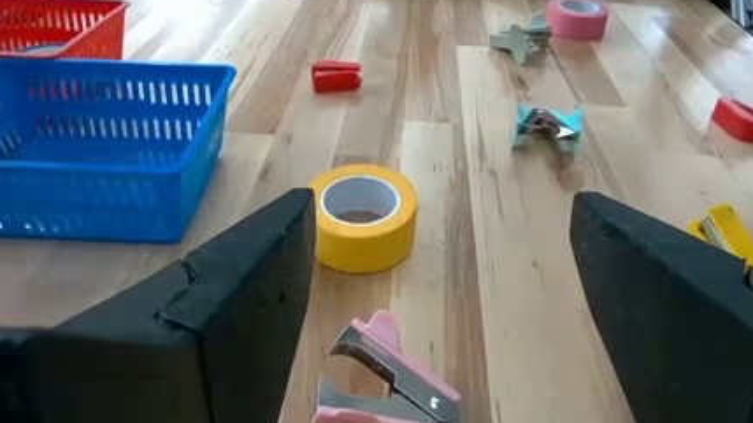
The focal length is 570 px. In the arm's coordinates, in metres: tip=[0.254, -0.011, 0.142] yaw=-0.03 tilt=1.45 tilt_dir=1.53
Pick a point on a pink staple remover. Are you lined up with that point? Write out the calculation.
Pink staple remover: at (416, 413)
Where the gripper would land, going straight down: below the picture
Error right in the picture ≈ 0.005 m
Error up in the picture ≈ 0.057 m
Picture right, in the arm's axes = (cos(yaw), sin(yaw)) = (cos(-0.03), sin(-0.03)) = (1.000, -0.030)
Picture up, in the arm's axes = (-sin(yaw), cos(yaw)) = (0.030, 1.000)
Move = error right × picture right + error up × picture up = 0.005 × (1.000, -0.030) + 0.057 × (0.030, 1.000) = (0.007, 0.057) m
New position = tip + move = (0.254, -0.011) + (0.007, 0.057) = (0.261, 0.046) m
Distance to move = √(0.007² + 0.057²) = 0.057 m
Lined up (within 0.02 m)? 0.057 ≥ 0.02, so no
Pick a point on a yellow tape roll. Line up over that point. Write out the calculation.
Yellow tape roll: at (365, 195)
Where the gripper would land, going straight down: below the picture
Error right in the picture ≈ -0.021 m
Error up in the picture ≈ 0.179 m
Picture right, in the arm's axes = (cos(yaw), sin(yaw)) = (cos(-0.03), sin(-0.03)) = (1.000, -0.030)
Picture up, in the arm's axes = (-sin(yaw), cos(yaw)) = (0.030, 1.000)
Move = error right × picture right + error up × picture up = -0.021 × (1.000, -0.030) + 0.179 × (0.030, 1.000) = (-0.016, 0.180) m
New position = tip + move = (0.254, -0.011) + (-0.016, 0.180) = (0.238, 0.169) m
Distance to move = √((-0.016)² + 0.180²) = 0.181 m
Lined up before the move (within 0.02 m)? 0.181 ≥ 0.02, so no
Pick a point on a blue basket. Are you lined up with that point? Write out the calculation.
Blue basket: at (62, 150)
Where the gripper would land, going straight down: below the picture
Error right in the picture ≈ -0.222 m
Error up in the picture ≈ 0.232 m
Picture right, in the arm's axes = (cos(yaw), sin(yaw)) = (cos(-0.03), sin(-0.03)) = (1.000, -0.030)
Picture up, in the arm's axes = (-sin(yaw), cos(yaw)) = (0.030, 1.000)
Move = error right × picture right + error up × picture up = -0.222 × (1.000, -0.030) + 0.232 × (0.030, 1.000) = (-0.215, 0.239) m
New position = tip + move = (0.254, -0.011) + (-0.215, 0.239) = (0.039, 0.228) m
Distance to move = √((-0.215)² + 0.239²) = 0.321 m
Lined up (within 0.02 m)? 0.321 ≥ 0.02, so no
